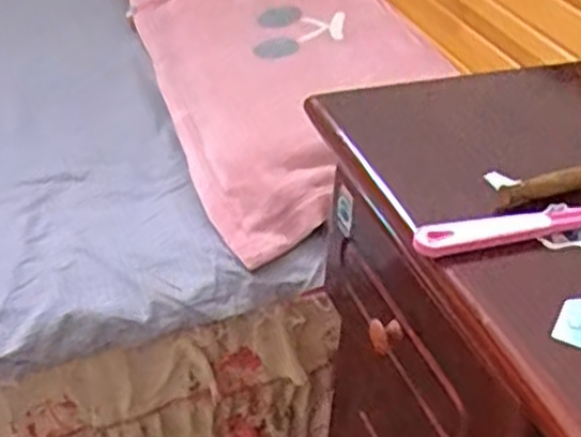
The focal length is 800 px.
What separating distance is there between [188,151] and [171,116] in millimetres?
109

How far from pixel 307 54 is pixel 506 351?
2.839 ft

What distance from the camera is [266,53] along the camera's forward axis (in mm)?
1269

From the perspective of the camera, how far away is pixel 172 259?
0.974 meters

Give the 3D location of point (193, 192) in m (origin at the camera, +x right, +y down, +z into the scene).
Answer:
(-0.133, -0.036, 1.095)

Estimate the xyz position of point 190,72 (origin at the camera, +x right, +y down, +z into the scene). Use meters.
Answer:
(-0.162, -0.238, 1.301)

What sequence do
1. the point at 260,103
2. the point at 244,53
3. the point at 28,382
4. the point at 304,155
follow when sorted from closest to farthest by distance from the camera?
the point at 28,382, the point at 304,155, the point at 260,103, the point at 244,53

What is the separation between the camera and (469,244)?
53.2cm

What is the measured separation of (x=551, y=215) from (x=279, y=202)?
470 mm

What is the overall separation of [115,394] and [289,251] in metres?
0.265

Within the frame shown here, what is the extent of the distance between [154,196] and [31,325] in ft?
0.892

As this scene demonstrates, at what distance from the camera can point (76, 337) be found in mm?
892

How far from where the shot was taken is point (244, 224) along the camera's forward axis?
3.227 ft

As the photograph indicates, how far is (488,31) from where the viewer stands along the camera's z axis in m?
1.250

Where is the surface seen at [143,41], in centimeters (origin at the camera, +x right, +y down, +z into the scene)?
(-25.7, -31.0, 140.0)

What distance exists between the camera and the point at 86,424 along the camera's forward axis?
0.963m

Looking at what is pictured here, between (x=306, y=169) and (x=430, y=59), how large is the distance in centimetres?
36.2

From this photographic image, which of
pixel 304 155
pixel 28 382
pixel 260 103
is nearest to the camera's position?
pixel 28 382

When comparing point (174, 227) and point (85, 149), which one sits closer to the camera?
point (174, 227)

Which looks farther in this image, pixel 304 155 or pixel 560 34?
pixel 560 34

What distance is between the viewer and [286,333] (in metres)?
0.989

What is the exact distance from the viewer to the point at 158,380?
96.1cm
